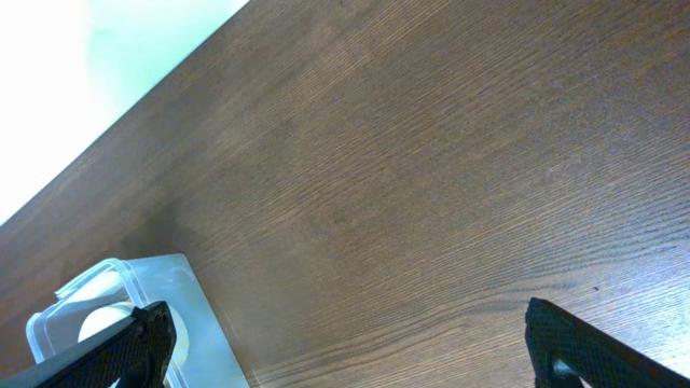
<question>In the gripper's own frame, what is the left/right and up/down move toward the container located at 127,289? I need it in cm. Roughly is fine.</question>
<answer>left: 22 centimetres, then down: 16 centimetres</answer>
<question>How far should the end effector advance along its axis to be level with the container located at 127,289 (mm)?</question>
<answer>roughly 204 millimetres</answer>
